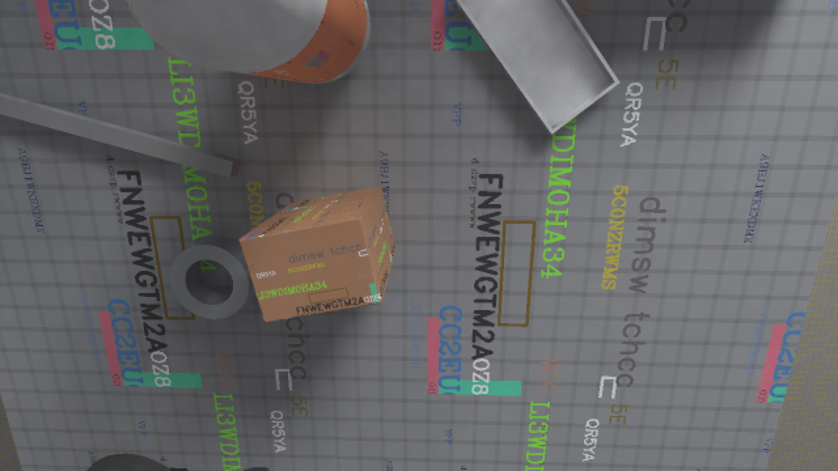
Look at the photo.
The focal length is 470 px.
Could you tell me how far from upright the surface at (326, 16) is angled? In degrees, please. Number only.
0
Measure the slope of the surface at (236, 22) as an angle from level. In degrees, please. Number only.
60
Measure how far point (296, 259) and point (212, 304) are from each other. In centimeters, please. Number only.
12.1
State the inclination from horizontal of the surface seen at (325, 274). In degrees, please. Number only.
0
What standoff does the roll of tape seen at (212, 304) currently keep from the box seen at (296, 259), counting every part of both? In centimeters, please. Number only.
3.5
